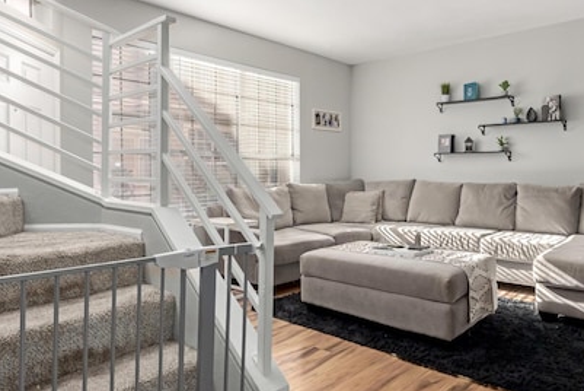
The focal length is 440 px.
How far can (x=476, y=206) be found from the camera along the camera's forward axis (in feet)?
14.6

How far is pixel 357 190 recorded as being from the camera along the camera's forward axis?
5644 mm

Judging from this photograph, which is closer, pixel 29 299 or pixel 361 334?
pixel 29 299

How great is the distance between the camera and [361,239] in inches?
181

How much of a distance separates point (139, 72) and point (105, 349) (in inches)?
120

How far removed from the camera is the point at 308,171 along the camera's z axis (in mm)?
5625

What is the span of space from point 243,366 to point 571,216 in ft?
11.8

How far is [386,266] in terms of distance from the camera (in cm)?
286

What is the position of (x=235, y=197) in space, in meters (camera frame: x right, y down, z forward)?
(-0.53, 0.01, 4.41)

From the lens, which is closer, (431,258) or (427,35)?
(431,258)

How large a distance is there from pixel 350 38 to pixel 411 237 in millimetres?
2306

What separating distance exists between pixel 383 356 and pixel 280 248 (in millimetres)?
1536

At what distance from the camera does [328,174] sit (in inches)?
232

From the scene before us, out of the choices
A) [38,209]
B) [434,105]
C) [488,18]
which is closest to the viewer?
[38,209]

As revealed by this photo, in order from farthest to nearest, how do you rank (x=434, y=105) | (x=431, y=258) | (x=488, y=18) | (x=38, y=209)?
(x=434, y=105) → (x=488, y=18) → (x=431, y=258) → (x=38, y=209)

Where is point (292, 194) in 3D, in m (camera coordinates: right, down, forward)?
(0.02, -0.02, 4.97)

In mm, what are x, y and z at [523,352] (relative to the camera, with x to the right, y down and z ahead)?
(1354, 912, 2484)

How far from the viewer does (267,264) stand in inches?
62.5

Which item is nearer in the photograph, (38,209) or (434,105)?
(38,209)

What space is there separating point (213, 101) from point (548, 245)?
3.44 meters

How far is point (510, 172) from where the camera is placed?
462cm

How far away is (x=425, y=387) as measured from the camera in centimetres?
223

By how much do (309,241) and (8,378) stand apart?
2774 mm
